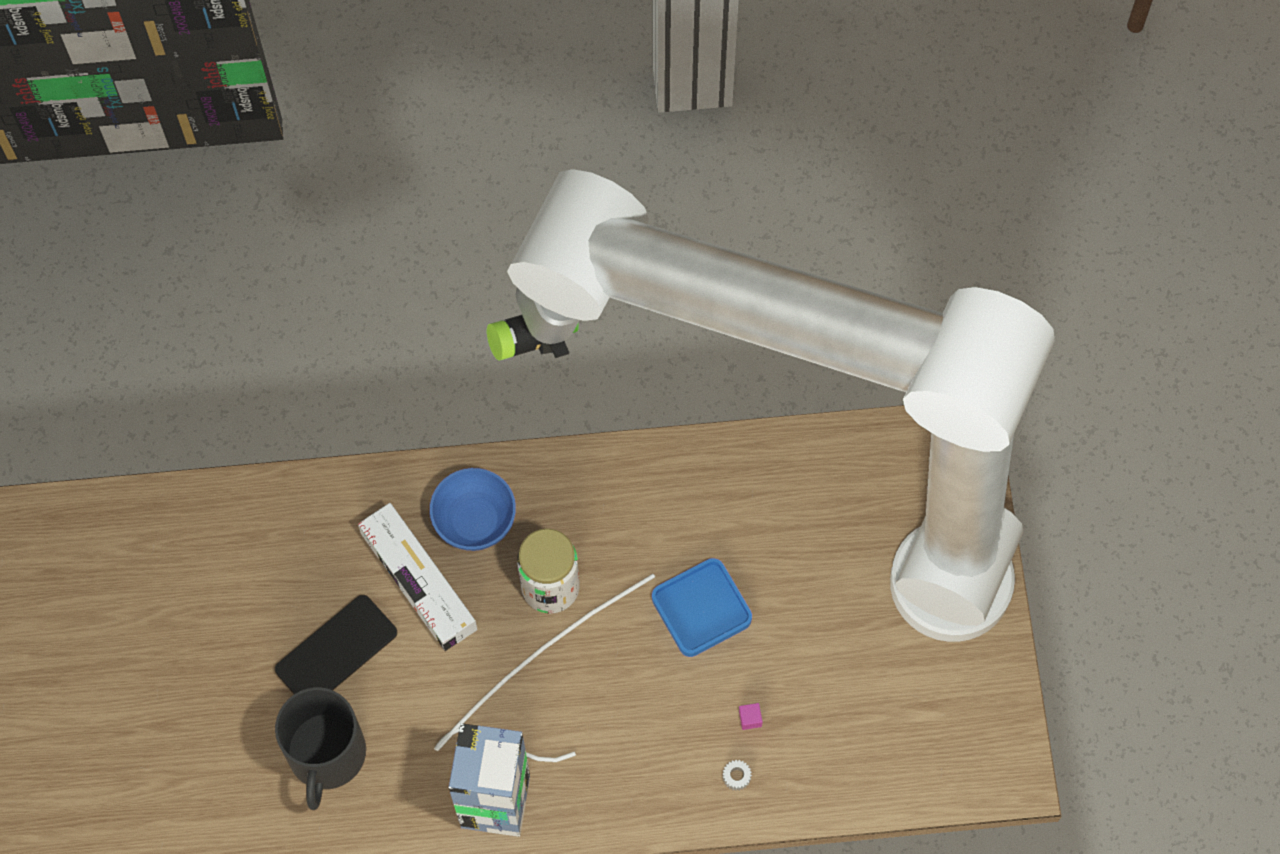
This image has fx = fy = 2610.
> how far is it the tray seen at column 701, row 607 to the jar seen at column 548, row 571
Approx. 0.21 meters
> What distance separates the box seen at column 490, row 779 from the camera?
Approx. 2.81 meters
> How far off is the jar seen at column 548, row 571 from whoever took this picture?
Approx. 2.98 meters
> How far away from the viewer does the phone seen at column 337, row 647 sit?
Approx. 3.07 meters
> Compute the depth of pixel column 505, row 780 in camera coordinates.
Approx. 2.81 meters
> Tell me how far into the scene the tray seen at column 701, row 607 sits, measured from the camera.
Approx. 3.09 meters
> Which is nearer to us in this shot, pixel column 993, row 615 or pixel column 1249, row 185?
Pixel column 993, row 615
